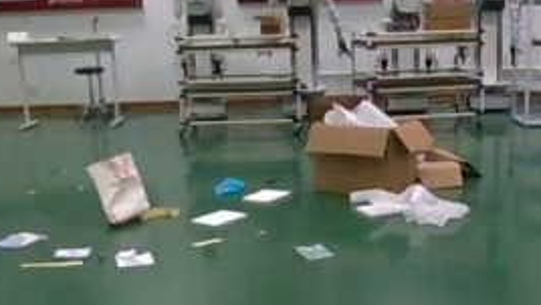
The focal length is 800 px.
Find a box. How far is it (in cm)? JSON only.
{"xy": [354, 158], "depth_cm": 418.6}
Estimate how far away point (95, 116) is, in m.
5.997
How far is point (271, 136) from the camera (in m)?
5.633
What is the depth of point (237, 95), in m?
5.618
